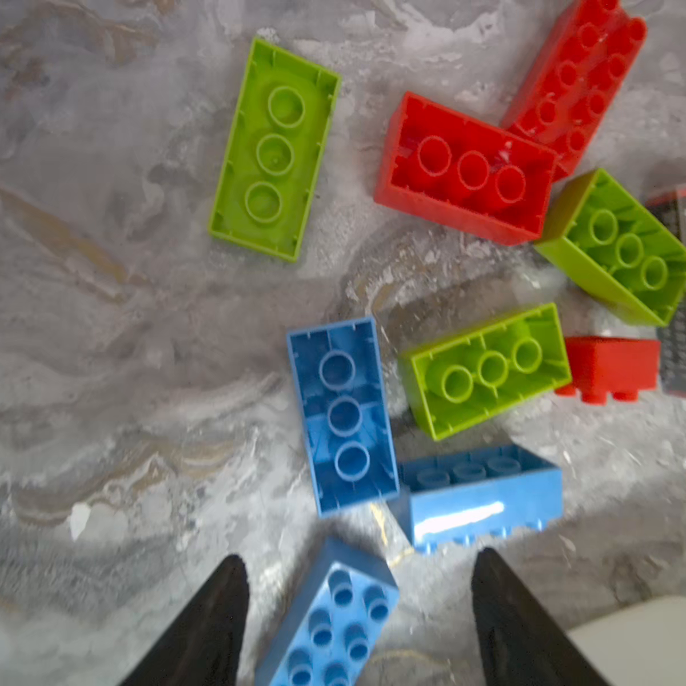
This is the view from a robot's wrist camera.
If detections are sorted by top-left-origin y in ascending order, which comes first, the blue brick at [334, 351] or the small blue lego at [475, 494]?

the blue brick

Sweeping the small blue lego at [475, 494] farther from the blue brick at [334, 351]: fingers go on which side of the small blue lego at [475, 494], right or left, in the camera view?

left

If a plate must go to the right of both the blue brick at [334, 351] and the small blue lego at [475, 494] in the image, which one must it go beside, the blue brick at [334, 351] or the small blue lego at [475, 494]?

the small blue lego

